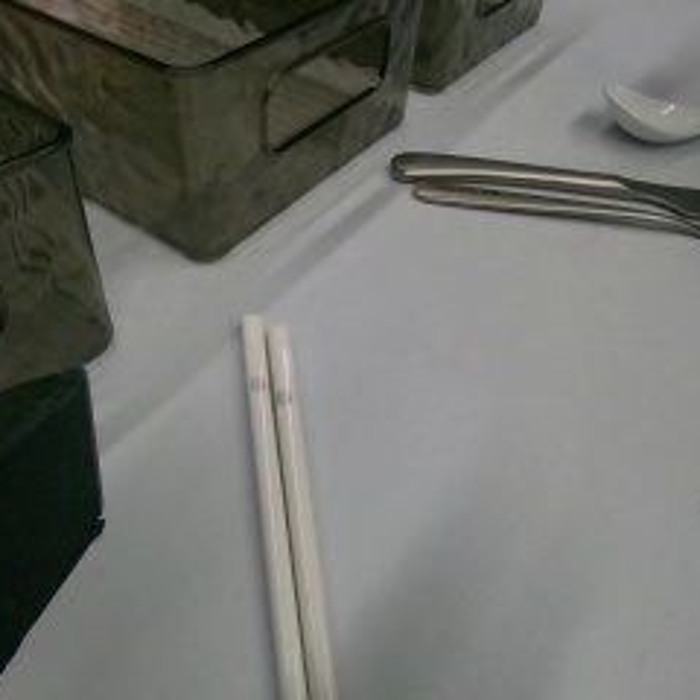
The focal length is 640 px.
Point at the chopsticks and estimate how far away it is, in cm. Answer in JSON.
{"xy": [281, 497], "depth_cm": 18.6}
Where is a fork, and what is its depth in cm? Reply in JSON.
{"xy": [678, 220], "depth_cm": 28.7}
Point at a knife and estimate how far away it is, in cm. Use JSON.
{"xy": [590, 182], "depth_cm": 29.5}
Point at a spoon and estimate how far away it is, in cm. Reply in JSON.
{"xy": [678, 121], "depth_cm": 32.7}
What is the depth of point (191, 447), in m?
0.195
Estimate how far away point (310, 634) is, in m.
0.162
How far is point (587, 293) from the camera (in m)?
0.254
